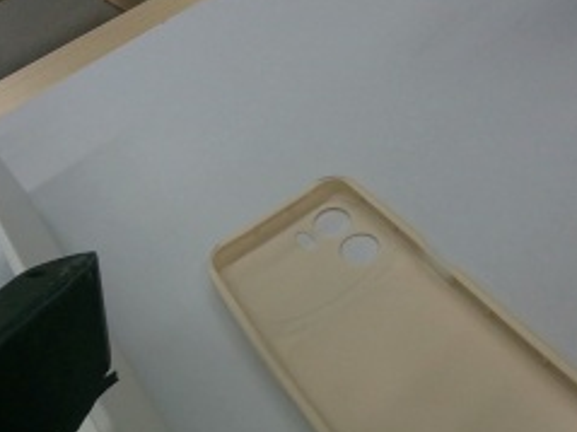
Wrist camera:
Please tell me the depth of the case at (426,368) as seen from the camera.
Options: 0.29m | 0.12m | 0.43m | 0.19m
Answer: 0.19m
Which is closer to where the photo was taken from, the spot at pixel (438,179) or the spot at pixel (452,430)?
Options: the spot at pixel (452,430) | the spot at pixel (438,179)
Answer: the spot at pixel (452,430)
is the spot at pixel (155,216) closer than 0.1m to the camera
Options: Yes | No
Answer: No
need distance the case at (426,368) to the spot at pixel (155,216)
Options: 0.16m | 0.10m
Answer: 0.16m
please estimate depth for the spot at pixel (30,307)
Options: 0.07m | 0.04m
Answer: 0.07m
Work out how far the spot at pixel (440,358) is from the camera's viewpoint.
Options: 0.10m | 0.14m | 0.27m | 0.19m
Answer: 0.19m
how far is the spot at pixel (438,179) from the spot at pixel (440,358) in real life
Options: 0.20m | 0.09m
Answer: 0.09m
Compute the depth of the spot at pixel (158,13) in camera coordinates.
Options: 0.22m | 0.48m | 1.05m | 0.10m
Answer: 0.48m
